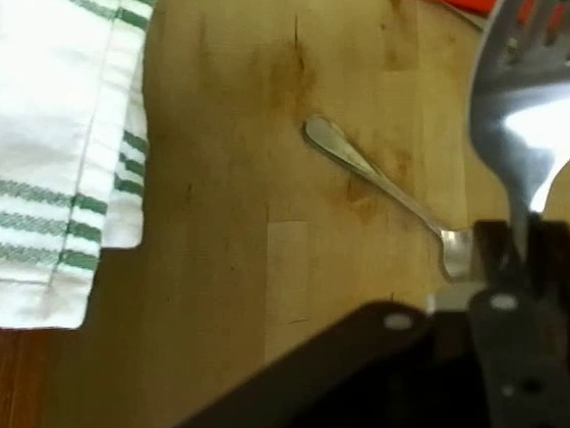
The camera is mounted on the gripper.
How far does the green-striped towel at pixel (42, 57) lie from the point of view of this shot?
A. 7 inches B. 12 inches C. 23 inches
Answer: B
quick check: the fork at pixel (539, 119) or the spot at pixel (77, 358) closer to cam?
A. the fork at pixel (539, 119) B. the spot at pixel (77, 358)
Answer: A
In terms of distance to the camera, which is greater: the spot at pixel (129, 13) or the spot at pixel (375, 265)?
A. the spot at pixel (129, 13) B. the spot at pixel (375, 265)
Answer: B
